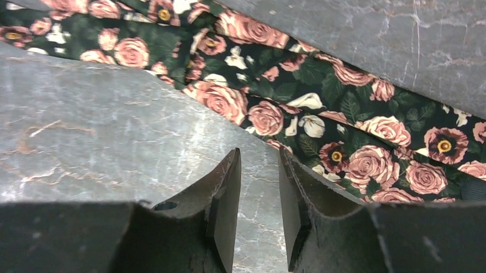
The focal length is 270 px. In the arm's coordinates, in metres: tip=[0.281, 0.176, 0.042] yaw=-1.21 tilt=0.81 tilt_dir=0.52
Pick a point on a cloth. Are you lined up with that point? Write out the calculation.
Cloth: at (394, 145)
Where the gripper would land if lowered straight down: (266, 146)
Gap right in the picture ≈ 0.080 m
Gap up in the picture ≈ 0.003 m
Picture right, in the arm's axes = (cos(yaw), sin(yaw)) = (cos(-1.21), sin(-1.21)) = (0.353, -0.936)
Picture up, in the arm's axes = (-sin(yaw), cos(yaw)) = (0.936, 0.353)
Move = gap right · picture right + gap up · picture up = 0.080 · (0.353, -0.936) + 0.003 · (0.936, 0.353) = (0.031, -0.074) m
New position = tip + move = (0.281, 0.176) + (0.031, -0.074) = (0.312, 0.102) m
Distance to move = √(0.031² + (-0.074)²) = 0.080 m
Lined up (within 0.02 m)? 0.080 ≥ 0.02, so no
